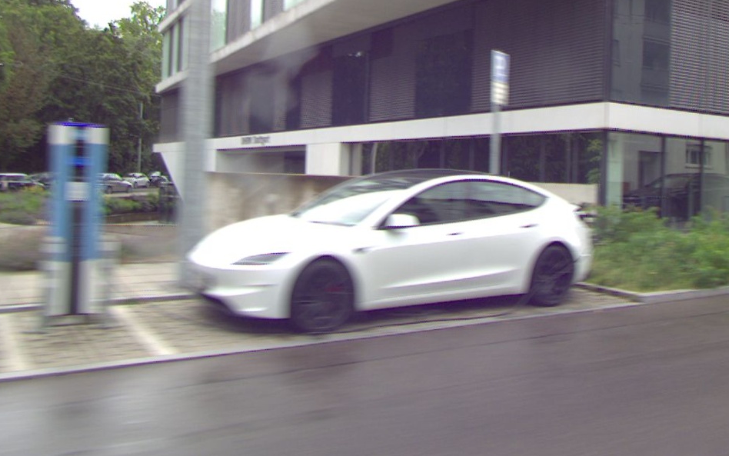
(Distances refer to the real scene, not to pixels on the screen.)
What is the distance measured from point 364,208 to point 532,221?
6.85 feet

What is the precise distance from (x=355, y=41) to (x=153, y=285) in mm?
18283

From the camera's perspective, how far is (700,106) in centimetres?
1745

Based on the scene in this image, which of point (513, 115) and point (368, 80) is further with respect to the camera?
point (368, 80)

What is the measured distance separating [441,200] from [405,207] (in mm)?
611

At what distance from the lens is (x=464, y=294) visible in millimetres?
8347

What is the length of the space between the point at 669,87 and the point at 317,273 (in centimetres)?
1279

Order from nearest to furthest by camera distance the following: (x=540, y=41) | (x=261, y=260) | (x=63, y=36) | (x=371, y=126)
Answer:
(x=261, y=260) → (x=540, y=41) → (x=371, y=126) → (x=63, y=36)

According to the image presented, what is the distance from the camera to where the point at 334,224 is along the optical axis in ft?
23.4

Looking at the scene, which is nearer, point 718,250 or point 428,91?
point 718,250

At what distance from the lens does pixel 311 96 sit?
28156mm

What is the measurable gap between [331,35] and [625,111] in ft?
44.3

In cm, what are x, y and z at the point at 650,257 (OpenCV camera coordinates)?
(357, 34, 946)

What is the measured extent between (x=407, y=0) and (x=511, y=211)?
46.9 feet

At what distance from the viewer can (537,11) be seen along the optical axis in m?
17.3

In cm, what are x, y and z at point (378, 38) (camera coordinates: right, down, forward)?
(45, -572, 2342)

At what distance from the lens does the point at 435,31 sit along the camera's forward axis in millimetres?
21133

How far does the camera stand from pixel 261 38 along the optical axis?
27945 millimetres

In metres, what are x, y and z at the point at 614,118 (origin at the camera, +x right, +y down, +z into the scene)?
(5.20, -2.18, 15.51)

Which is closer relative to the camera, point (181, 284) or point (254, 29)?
point (181, 284)

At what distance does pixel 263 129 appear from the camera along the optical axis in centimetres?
3126

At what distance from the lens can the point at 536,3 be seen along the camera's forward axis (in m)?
17.4

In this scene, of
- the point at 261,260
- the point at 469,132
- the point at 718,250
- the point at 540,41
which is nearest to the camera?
the point at 261,260
